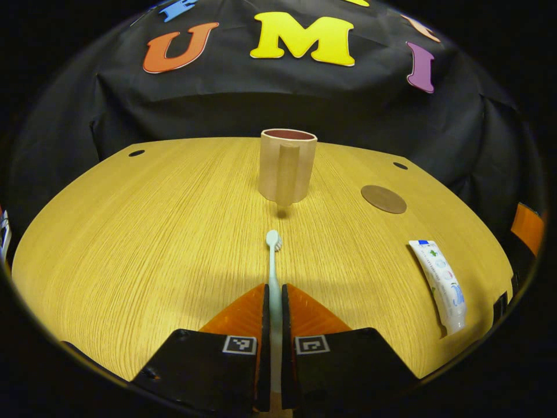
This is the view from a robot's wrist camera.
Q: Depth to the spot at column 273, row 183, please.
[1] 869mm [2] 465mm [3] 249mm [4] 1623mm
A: 3
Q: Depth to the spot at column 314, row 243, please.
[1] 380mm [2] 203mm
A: 2
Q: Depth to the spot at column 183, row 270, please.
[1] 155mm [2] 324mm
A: 1
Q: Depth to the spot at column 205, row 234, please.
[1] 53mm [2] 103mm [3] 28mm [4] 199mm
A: 4
